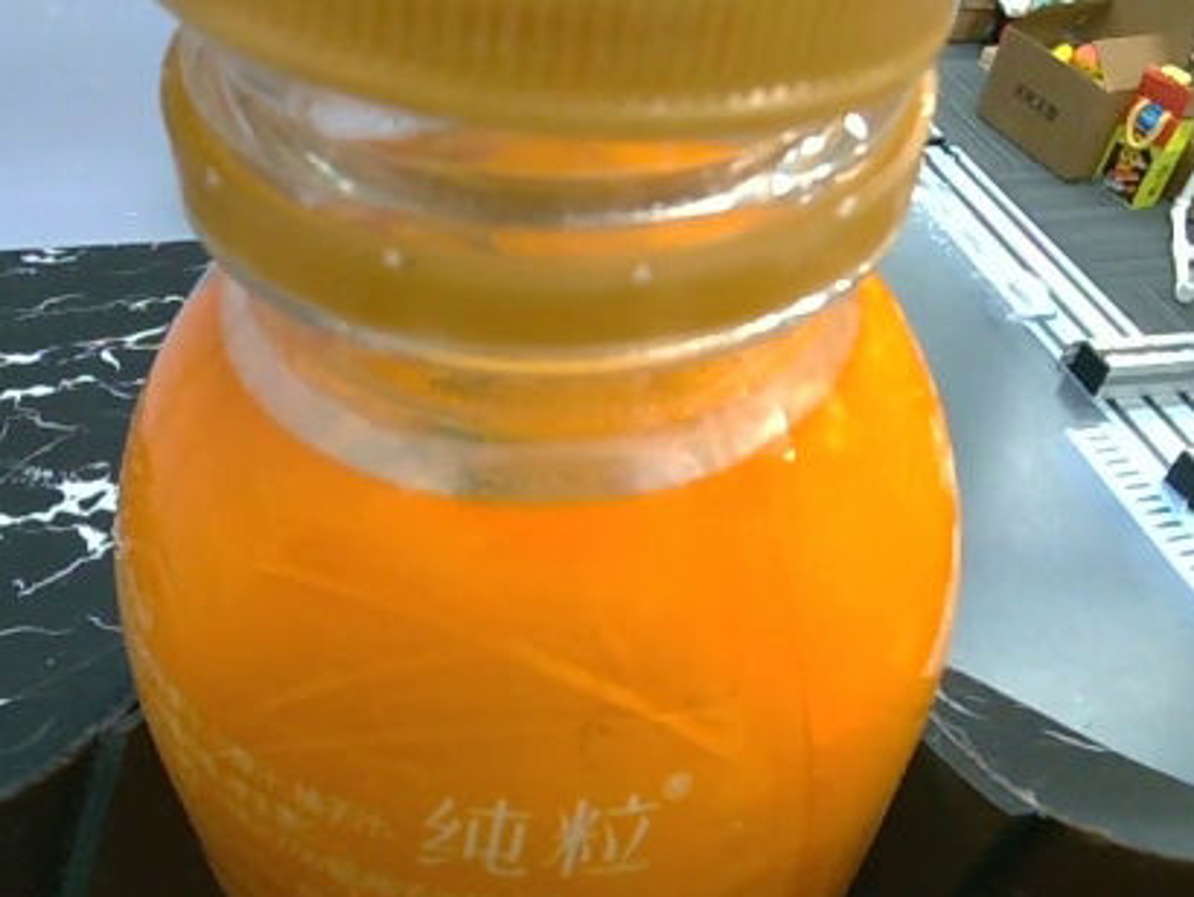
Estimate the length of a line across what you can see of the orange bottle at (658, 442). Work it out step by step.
Actual span ≈ 5.8 cm
Opposite edges: (132, 442), (945, 442)
Apparent span = 945 - 132 = 813 px
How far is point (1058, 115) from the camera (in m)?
2.719
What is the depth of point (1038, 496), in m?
0.688
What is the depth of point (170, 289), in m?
0.754
